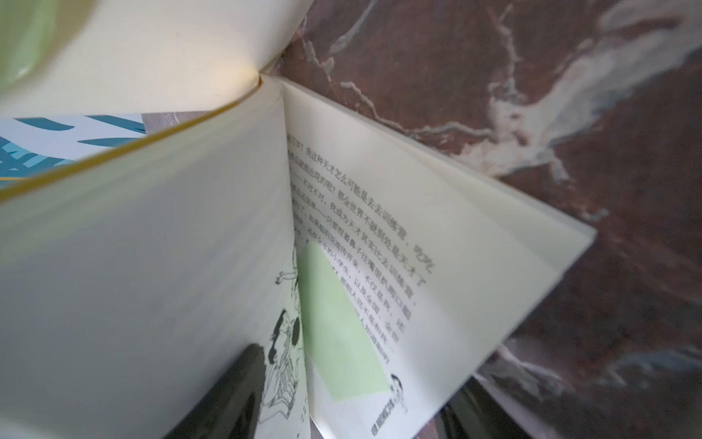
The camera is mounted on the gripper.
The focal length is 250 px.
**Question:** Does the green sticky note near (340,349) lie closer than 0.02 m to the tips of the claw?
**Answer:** no

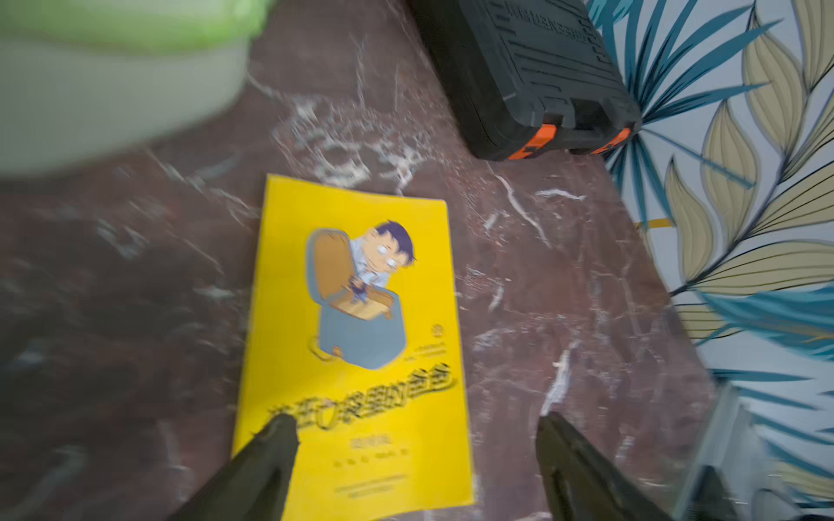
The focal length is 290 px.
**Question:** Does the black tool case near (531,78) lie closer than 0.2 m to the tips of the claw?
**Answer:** no

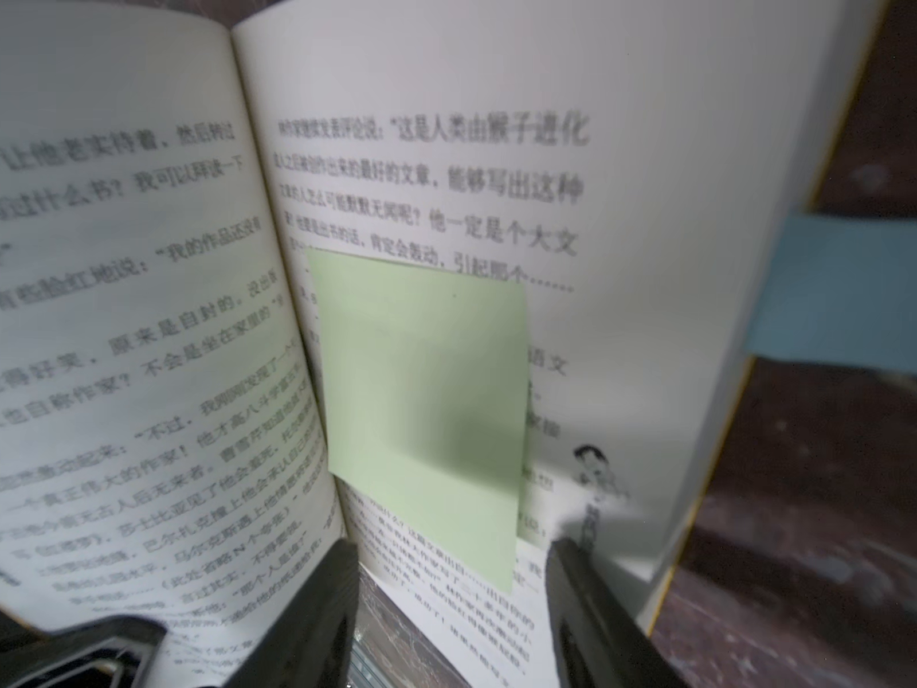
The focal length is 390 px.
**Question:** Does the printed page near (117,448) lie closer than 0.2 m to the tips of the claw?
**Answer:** yes

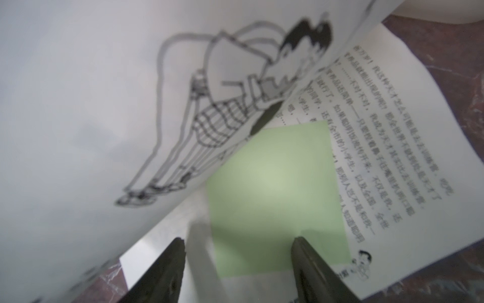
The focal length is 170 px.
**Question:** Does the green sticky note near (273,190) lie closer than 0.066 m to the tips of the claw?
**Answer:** yes

